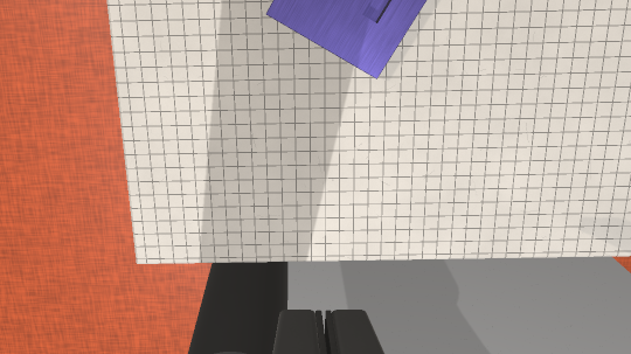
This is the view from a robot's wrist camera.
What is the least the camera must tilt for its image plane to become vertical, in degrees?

69°

